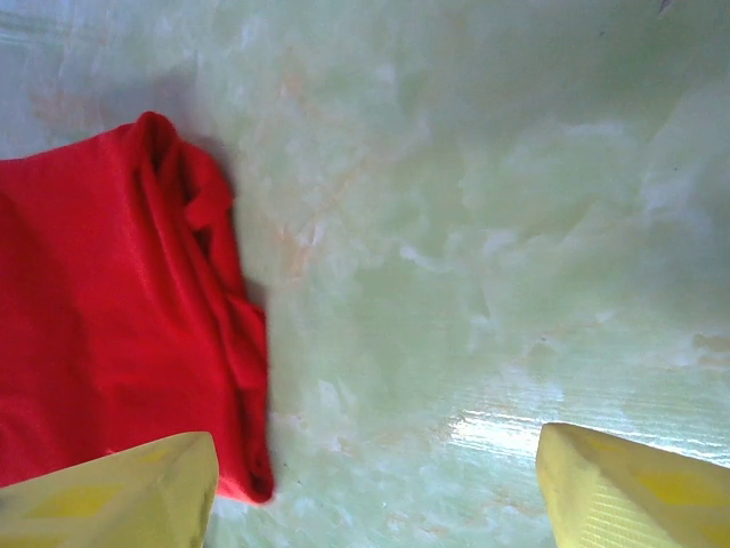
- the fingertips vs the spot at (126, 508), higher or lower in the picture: higher
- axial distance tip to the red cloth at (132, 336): 144 mm
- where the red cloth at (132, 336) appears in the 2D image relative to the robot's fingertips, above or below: above
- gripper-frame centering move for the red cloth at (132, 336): 136 mm left and 65 mm down
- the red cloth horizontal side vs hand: left
